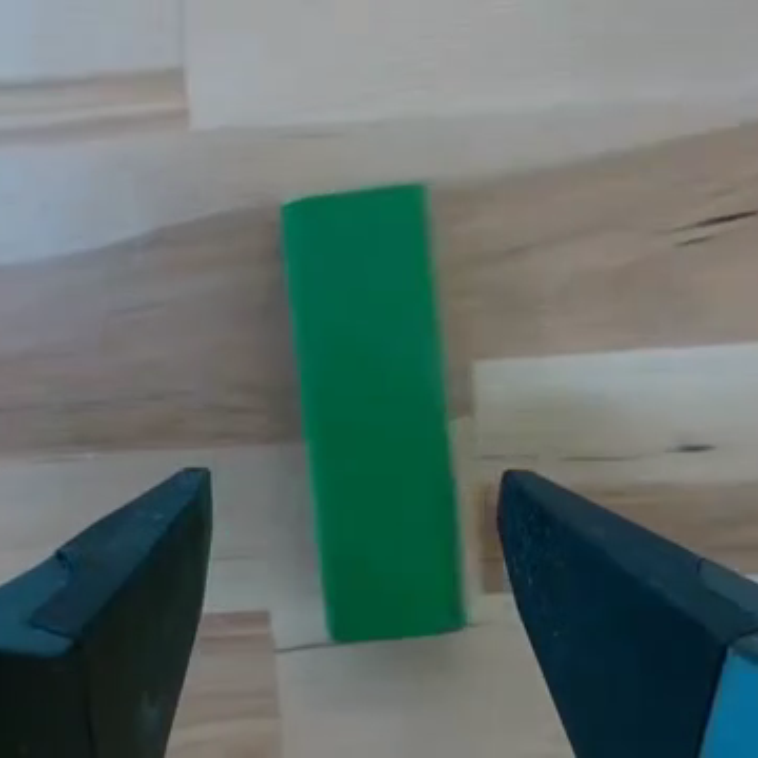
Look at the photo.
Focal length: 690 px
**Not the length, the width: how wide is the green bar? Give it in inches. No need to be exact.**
1 inch

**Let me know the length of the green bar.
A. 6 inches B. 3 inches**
B. 3 inches

